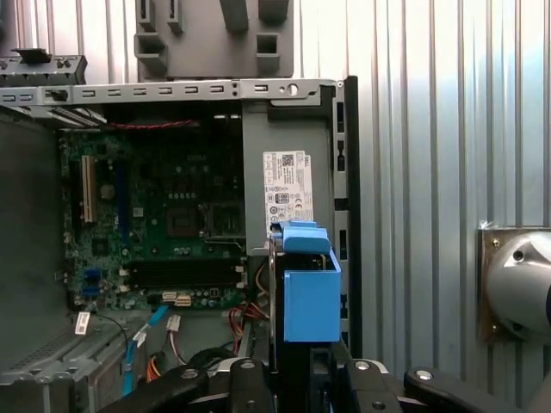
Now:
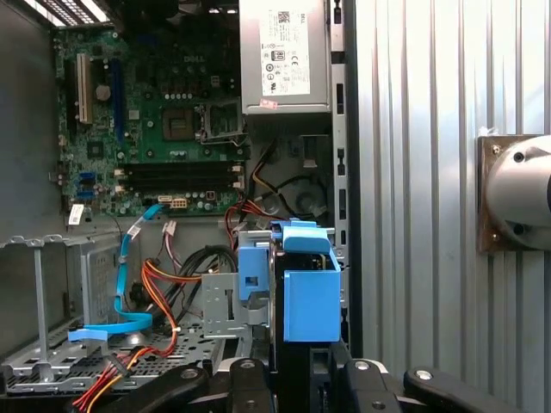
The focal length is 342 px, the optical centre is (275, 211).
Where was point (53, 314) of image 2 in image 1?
out of view
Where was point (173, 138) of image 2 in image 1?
[177, 235]
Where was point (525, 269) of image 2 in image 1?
[524, 360]
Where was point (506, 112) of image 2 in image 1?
[507, 206]
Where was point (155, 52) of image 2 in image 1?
[158, 150]
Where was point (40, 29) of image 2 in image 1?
[45, 133]
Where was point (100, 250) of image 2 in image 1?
[106, 369]
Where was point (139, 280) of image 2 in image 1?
[144, 375]
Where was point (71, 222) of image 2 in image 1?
[77, 331]
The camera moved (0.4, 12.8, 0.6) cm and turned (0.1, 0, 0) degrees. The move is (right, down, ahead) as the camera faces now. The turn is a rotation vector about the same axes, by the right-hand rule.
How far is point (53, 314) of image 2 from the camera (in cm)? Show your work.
In image 1: out of view, so can't triangulate
Depth by eye ~ 41.8 cm
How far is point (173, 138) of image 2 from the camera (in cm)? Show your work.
In image 1: (177, 235)
Lens distortion: small
With the camera's turn undone = (177, 235) rotated by (-0.1, 0, 0) degrees = (177, 236)
Parallax in y = 236 - 138 = 98 px
Pixels from centre = 236 - 211 = 25 px
Depth = (focal length * move down - pixels from centre * move ahead) / parallax = (342 * 12.8 - 25 * 0.6) / 98 = (4377.6 - 15) / 98 = 4362.6 / 98 = 44.5 cm
